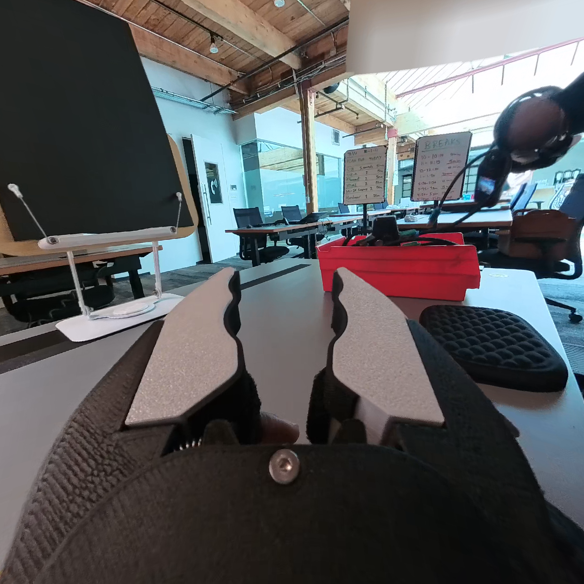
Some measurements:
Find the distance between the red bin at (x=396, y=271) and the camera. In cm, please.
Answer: around 49.0 centimeters
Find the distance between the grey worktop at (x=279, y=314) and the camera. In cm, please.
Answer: around 46.9 centimeters
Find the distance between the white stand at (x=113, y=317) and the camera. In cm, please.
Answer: around 49.2 centimeters
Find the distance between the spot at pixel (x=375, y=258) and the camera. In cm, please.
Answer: around 49.7 centimeters
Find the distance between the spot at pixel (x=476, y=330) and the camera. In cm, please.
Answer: around 32.6 centimeters
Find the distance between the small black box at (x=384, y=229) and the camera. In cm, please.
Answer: around 49.6 centimeters
